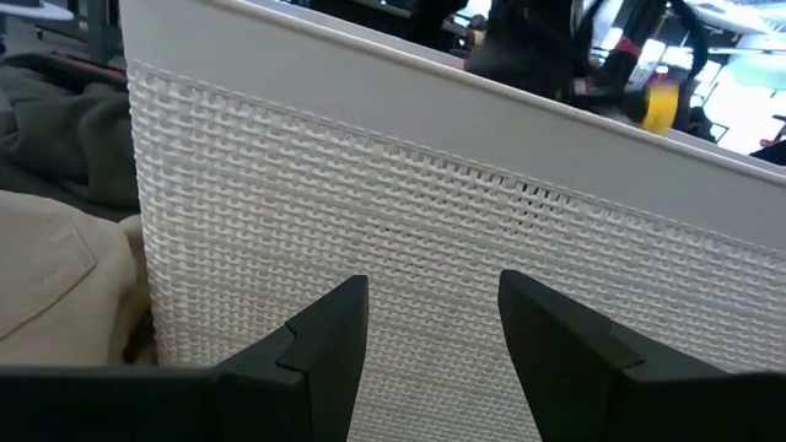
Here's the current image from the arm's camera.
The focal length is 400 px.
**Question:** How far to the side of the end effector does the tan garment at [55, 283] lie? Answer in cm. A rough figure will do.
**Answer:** 13 to the left

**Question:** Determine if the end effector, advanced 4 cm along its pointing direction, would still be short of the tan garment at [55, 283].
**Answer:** no

